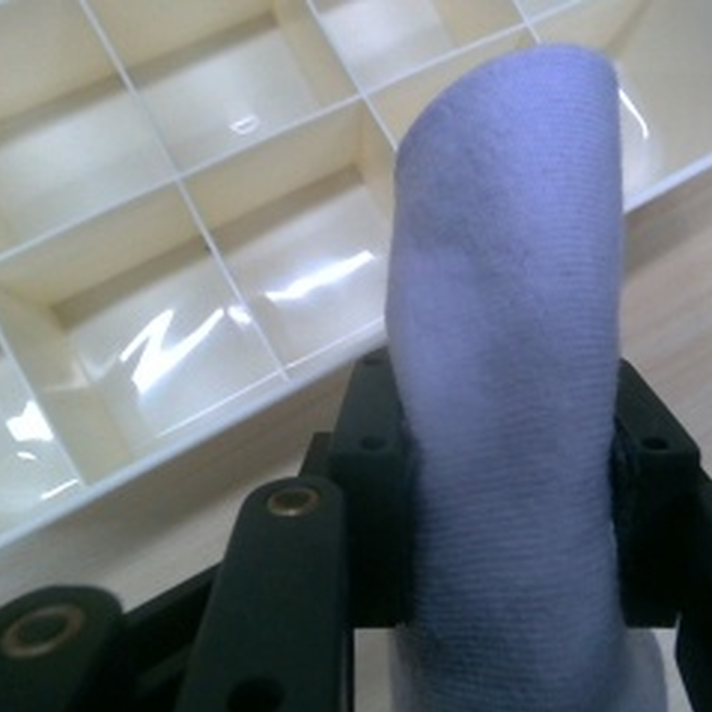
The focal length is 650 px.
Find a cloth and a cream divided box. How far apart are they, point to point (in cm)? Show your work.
Cloth: pixel (516, 644), depth ≈ 7.8 cm
Cream divided box: pixel (70, 201), depth ≈ 21.2 cm
Offset across the image ≈ 15.5 cm
Depth offset = 21.2 - 7.8 = 13.4 cm
Distance = √(offset across the image² + depth offset²) = √(15.5² + 13.4²) = 20.5 cm
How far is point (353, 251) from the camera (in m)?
0.227
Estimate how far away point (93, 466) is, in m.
0.176
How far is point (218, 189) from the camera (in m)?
0.192
